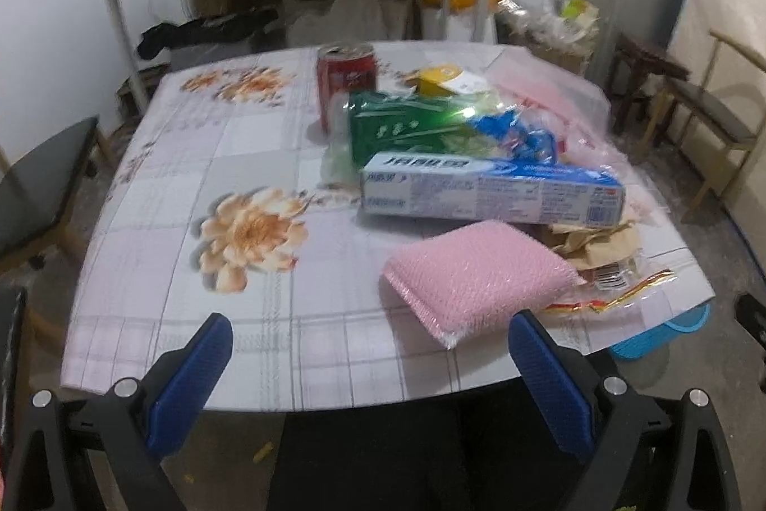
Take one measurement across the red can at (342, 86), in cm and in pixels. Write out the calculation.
Physical size ≈ 5.8 cm
Endpoints: (318, 88), (376, 85)
Size in the image = √((376 − 318)² + (88 − 85)²) = 58 px
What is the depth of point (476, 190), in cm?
23.6
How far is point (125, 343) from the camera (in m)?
0.191
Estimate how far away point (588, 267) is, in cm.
21.6
